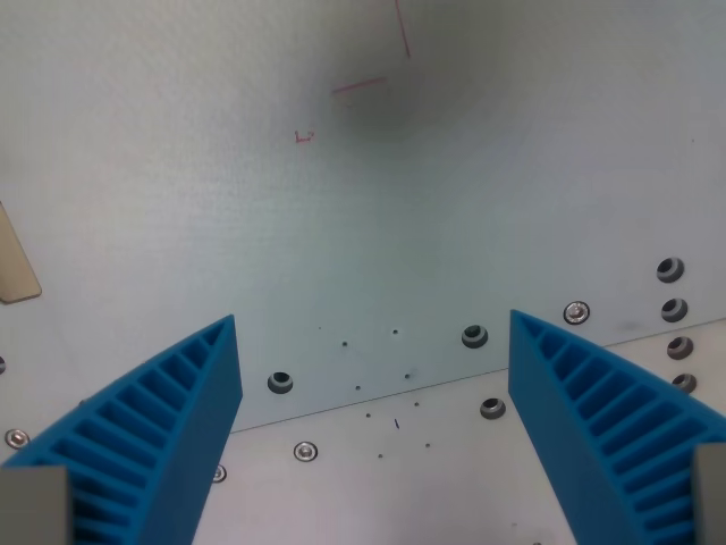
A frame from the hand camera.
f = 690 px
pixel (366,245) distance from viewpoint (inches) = 18
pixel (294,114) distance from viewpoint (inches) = 16
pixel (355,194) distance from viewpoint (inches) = 17
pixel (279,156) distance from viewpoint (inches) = 17
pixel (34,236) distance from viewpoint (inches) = 18
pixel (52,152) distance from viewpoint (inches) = 17
